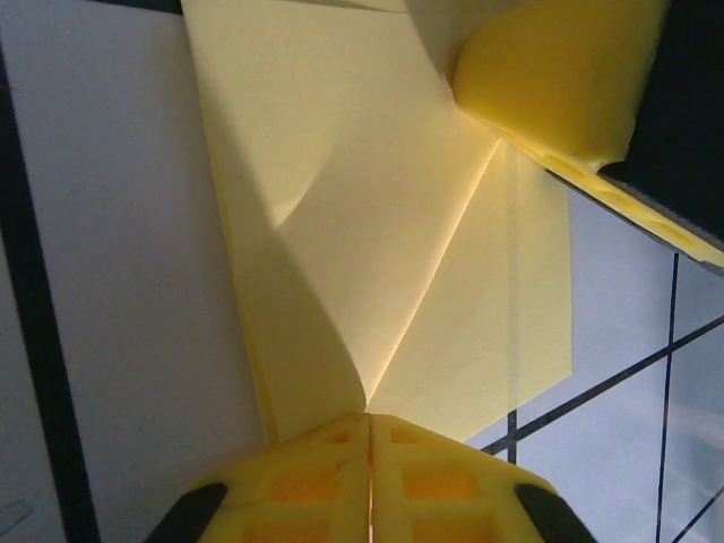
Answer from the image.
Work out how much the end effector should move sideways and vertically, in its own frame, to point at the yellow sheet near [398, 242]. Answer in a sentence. It's 0.007 m right and 0.037 m up in the gripper's frame.
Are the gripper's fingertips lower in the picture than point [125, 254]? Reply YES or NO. YES.
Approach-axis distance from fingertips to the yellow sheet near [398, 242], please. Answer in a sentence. The along-axis distance from the fingertips to the yellow sheet near [398, 242] works out to 0.018 m.
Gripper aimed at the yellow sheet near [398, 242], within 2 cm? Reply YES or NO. NO
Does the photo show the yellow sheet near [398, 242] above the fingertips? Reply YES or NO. YES.
